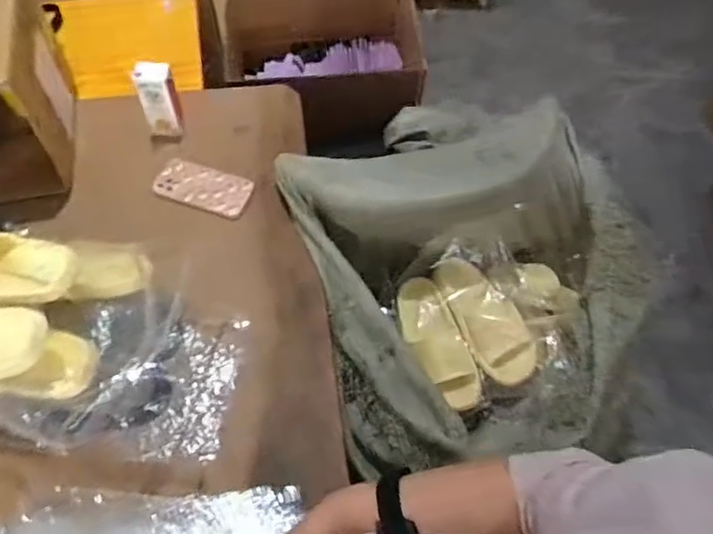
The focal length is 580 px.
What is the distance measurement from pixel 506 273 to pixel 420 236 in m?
0.16

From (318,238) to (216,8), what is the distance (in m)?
0.85

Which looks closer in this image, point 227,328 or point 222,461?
point 222,461

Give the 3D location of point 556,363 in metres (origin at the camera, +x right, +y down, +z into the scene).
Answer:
(0.309, 0.149, 0.901)

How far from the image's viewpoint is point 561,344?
0.97m

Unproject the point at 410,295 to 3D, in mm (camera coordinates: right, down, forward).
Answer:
(94, 50, 1011)

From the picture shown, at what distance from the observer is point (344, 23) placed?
1492 millimetres

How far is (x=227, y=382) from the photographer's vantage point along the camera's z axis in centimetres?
81.4

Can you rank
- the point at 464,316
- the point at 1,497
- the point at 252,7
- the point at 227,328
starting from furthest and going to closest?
the point at 252,7
the point at 464,316
the point at 227,328
the point at 1,497

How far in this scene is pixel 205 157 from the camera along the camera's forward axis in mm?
1062

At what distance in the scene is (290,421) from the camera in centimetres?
79.0

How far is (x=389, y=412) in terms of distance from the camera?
2.917 ft

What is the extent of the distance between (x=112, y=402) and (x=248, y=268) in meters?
0.31

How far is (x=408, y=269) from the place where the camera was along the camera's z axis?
1017 mm

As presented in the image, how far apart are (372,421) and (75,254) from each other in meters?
0.49

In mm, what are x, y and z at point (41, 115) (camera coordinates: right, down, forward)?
(-472, -228, 876)

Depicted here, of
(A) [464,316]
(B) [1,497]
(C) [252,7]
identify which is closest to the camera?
(B) [1,497]

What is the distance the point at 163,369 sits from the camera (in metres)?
0.81

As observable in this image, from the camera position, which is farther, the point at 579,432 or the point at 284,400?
the point at 579,432

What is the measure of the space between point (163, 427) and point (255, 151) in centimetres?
50.9

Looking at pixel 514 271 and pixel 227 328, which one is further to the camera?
pixel 514 271

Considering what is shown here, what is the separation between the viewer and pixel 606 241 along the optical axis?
38.86 inches

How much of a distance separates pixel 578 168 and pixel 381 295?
15.61 inches
